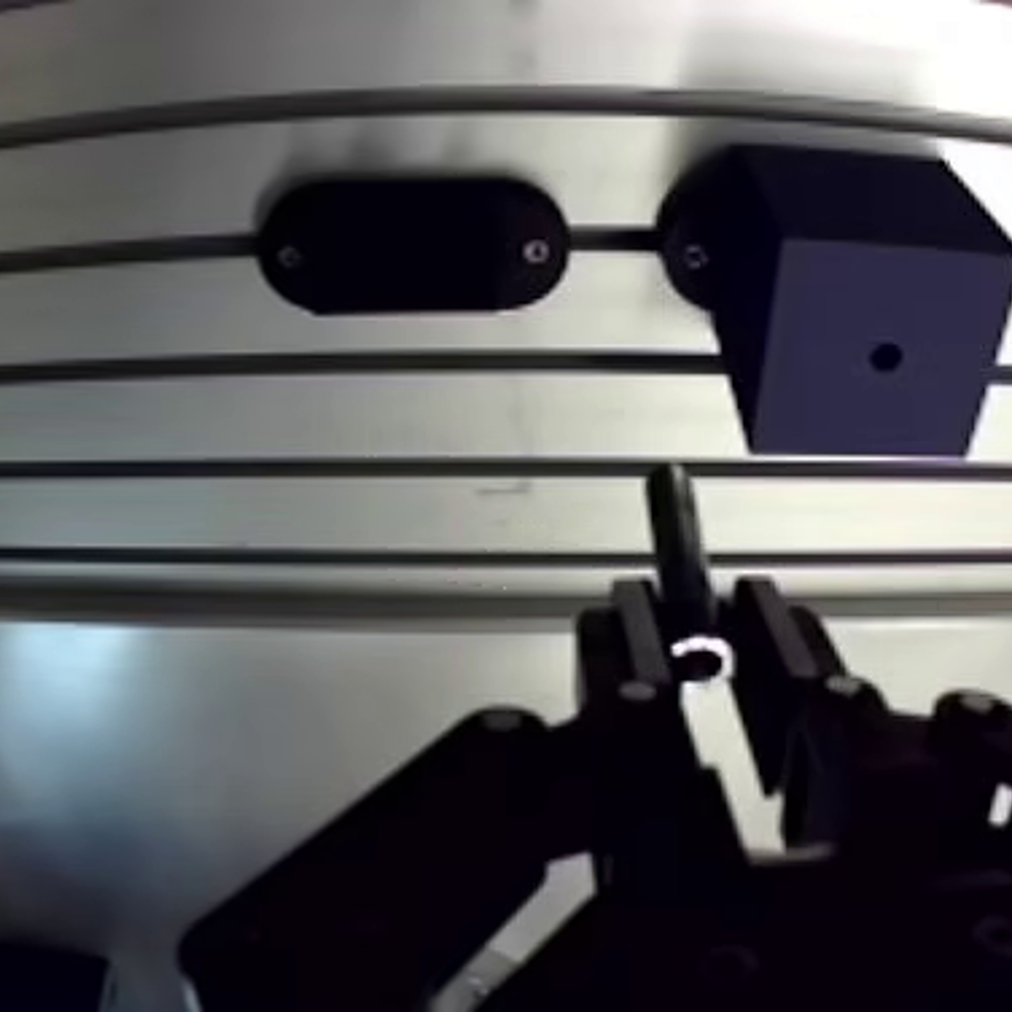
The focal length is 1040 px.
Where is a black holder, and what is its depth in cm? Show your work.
Position in the image: (410, 240)
Opposite edges: (251, 244), (571, 244)
Size in pixels = 571 - 251 = 320 px
True size ≈ 10.7 cm
Distance = focal length * true size / size in pixels = 1040 * 10.7 / 320 = 34.8 cm
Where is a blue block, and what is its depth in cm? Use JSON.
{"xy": [859, 294], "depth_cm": 27.3}
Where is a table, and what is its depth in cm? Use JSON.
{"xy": [49, 730], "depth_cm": 51.6}
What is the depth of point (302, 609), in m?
0.456
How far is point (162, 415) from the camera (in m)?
0.392
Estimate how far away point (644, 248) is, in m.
0.346
